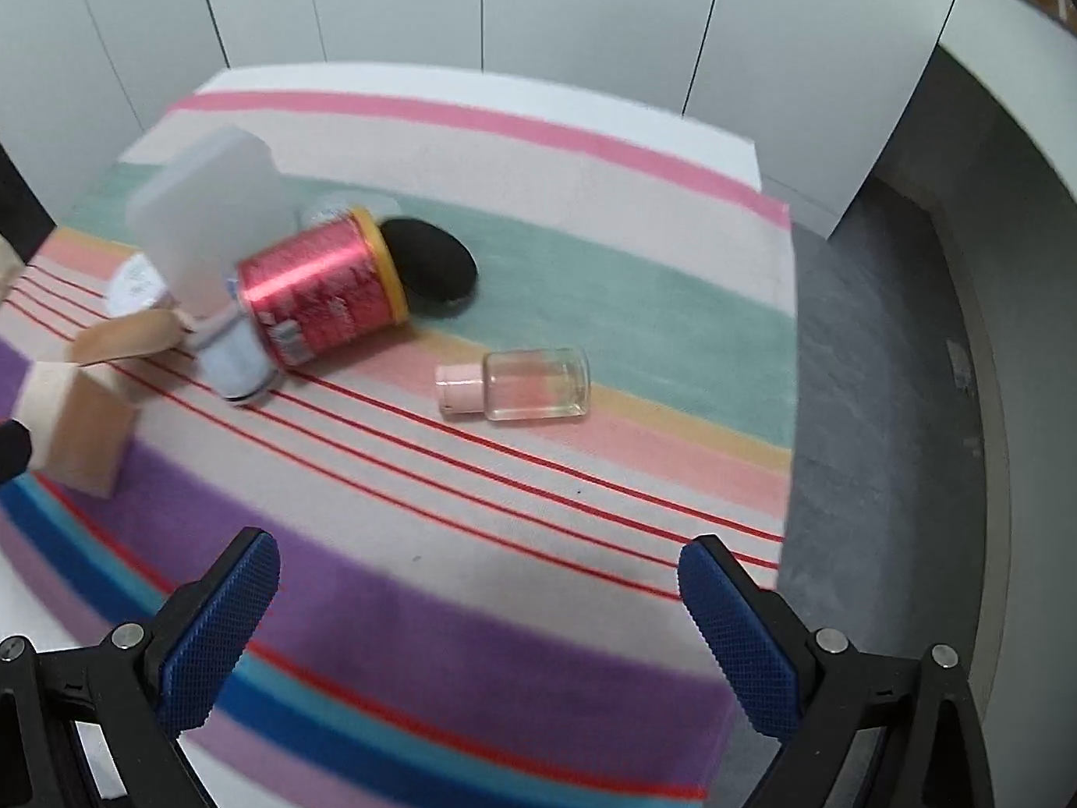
Q: If a pointer landed on the small pink bottle near (519, 382) when it was meant for the red-labelled cylindrical can near (324, 287), which direction would correct it, right or left?
A: left
Q: For someone behind the camera facing the same way, is the red-labelled cylindrical can near (324, 287) on their left-hand side?
A: yes
